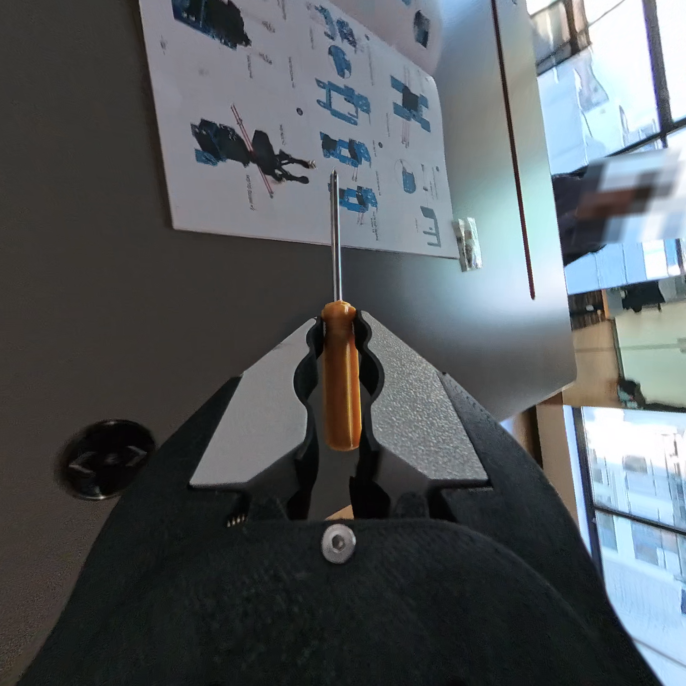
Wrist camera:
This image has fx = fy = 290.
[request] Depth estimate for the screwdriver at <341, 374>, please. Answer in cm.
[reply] I'd estimate 13.0 centimeters.
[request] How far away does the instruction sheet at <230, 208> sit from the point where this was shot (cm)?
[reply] 17.6 centimeters or so.
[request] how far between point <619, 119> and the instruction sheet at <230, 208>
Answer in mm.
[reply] About 3974 millimeters apart.
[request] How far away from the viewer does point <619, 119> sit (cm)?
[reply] Approximately 256.7 centimeters.
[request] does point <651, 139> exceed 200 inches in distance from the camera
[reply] No.
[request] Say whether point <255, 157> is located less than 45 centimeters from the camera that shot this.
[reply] Yes.
